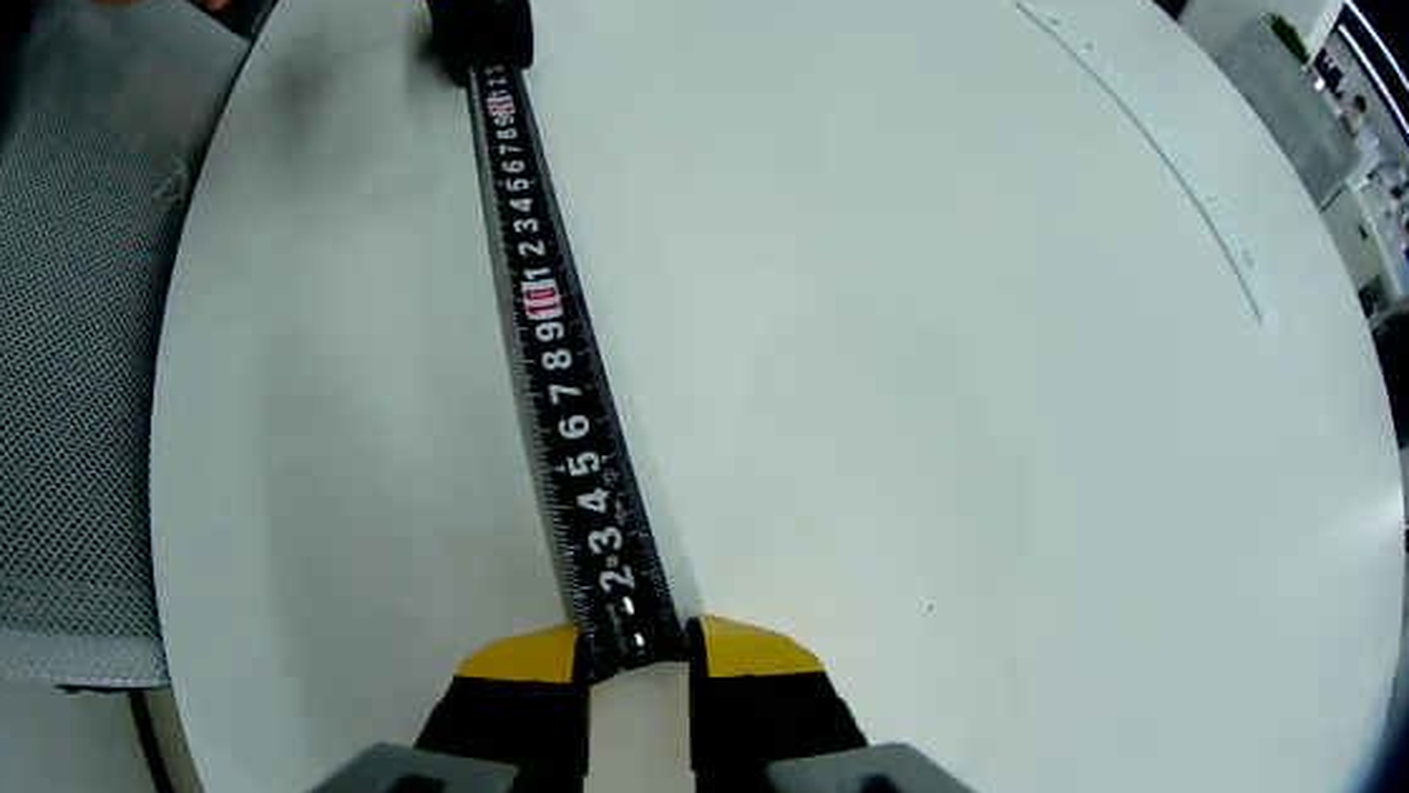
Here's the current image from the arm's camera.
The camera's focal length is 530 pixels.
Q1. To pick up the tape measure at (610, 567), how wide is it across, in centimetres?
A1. Around 2.3 cm

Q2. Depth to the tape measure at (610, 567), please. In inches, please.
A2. Around 4.7 in

